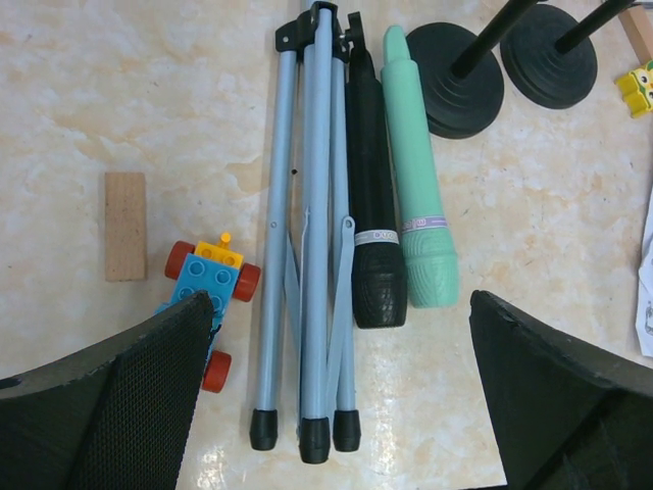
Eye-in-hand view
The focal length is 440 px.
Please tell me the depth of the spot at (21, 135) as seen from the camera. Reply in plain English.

About 31 cm.

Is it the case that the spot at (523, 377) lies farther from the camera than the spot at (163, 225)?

no

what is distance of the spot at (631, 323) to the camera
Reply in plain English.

Maybe 42 cm.

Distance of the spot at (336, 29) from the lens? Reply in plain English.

It's 34 cm away.

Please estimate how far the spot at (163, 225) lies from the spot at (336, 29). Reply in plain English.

roughly 20 cm

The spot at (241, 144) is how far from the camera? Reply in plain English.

35 cm from the camera.

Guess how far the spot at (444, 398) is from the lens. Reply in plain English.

36 cm, roughly.

